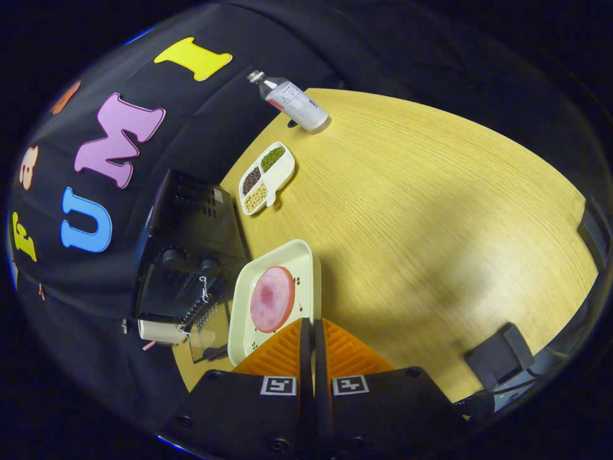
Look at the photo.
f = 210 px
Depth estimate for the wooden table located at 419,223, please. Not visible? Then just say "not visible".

20 cm.

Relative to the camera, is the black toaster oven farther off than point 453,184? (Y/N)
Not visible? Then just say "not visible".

Y.

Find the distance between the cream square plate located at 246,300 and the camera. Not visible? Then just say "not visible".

24 cm.

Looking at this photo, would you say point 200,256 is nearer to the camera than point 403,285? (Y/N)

N.

